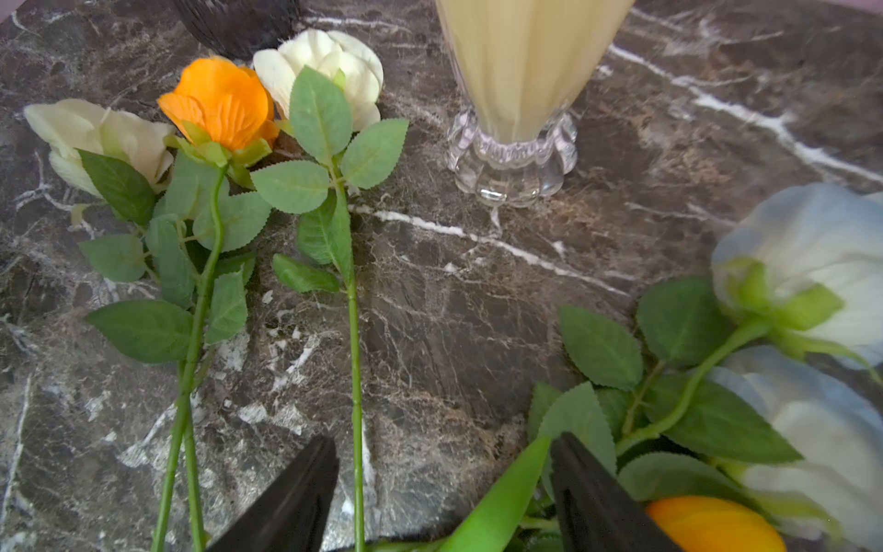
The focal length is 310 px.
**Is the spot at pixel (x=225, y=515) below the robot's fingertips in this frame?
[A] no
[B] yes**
[B]

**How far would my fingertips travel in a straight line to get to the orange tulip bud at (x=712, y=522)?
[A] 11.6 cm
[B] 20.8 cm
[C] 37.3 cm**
[A]

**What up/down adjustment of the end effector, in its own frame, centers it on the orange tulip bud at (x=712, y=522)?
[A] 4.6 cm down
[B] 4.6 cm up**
[A]

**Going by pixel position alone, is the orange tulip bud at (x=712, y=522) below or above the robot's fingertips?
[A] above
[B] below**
[B]

